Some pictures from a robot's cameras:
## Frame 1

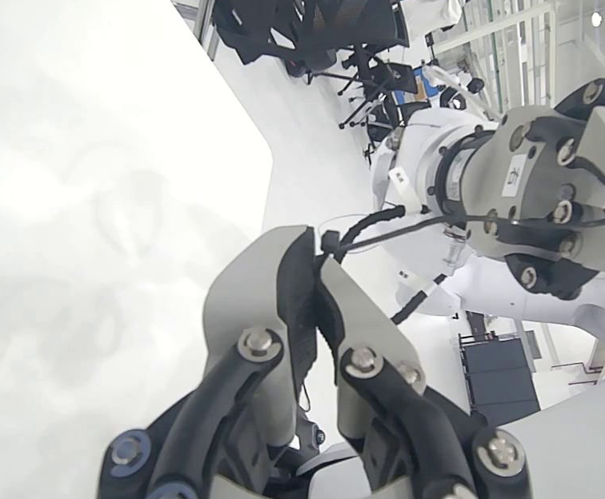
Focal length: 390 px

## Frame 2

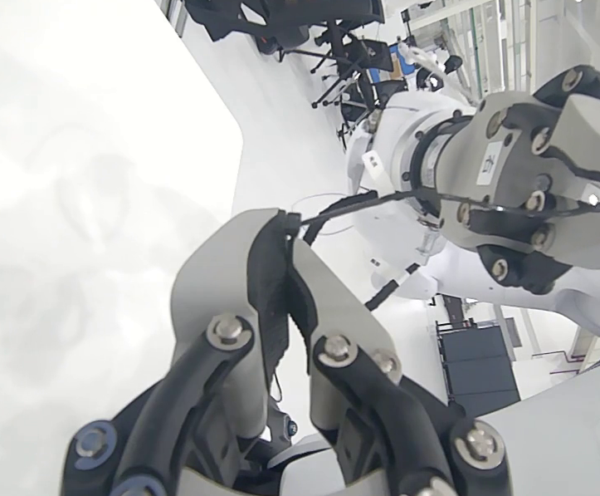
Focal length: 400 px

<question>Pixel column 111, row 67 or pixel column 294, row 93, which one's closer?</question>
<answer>Pixel column 111, row 67 is nearer the lens.</answer>
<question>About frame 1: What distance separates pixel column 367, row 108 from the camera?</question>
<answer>It's 162.0 inches away.</answer>
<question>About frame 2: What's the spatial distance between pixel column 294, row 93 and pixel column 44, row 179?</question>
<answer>It's about 130.2 inches.</answer>
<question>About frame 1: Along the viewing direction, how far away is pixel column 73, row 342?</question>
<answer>Close to 11.2 inches.</answer>
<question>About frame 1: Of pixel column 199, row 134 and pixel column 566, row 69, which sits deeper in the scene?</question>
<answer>My answer is pixel column 566, row 69.</answer>
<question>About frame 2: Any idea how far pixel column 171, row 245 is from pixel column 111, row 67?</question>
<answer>That's roughly 7.9 inches.</answer>
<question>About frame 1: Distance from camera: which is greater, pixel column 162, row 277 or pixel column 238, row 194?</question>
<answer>Pixel column 238, row 194 is farther.</answer>
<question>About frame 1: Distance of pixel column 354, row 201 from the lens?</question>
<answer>About 143.1 inches.</answer>
